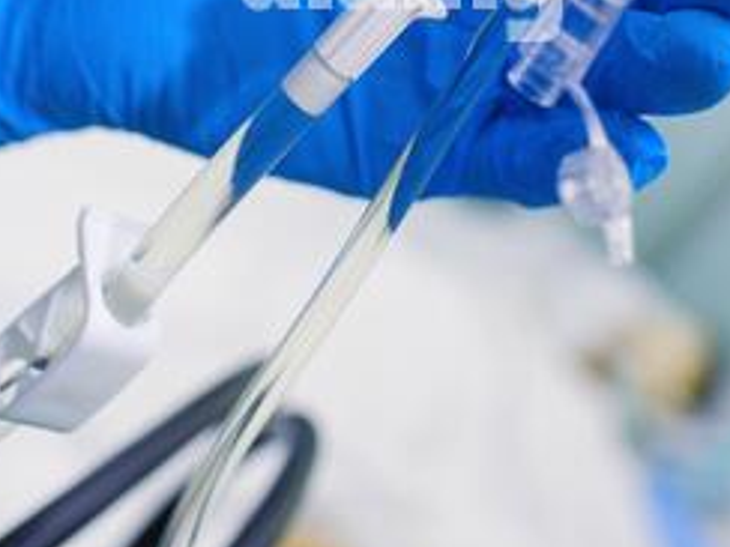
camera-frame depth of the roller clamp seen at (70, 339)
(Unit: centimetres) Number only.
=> 38.6
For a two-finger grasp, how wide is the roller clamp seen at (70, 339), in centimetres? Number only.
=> 2.5
